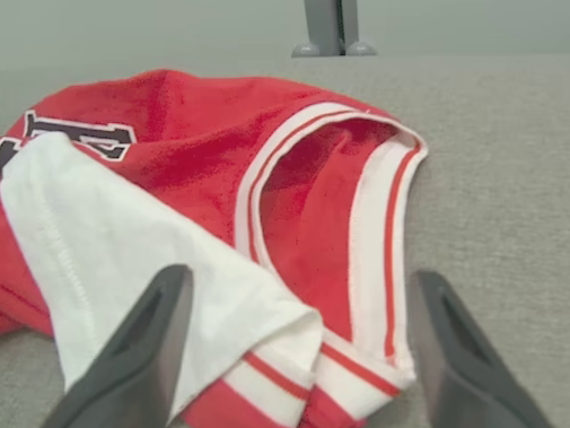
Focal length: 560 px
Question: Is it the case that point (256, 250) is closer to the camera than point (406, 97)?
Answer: yes

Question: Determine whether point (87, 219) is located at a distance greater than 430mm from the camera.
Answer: no

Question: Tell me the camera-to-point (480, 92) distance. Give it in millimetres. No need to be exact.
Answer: 315mm

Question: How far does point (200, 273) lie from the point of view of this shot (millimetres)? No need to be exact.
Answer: 182mm

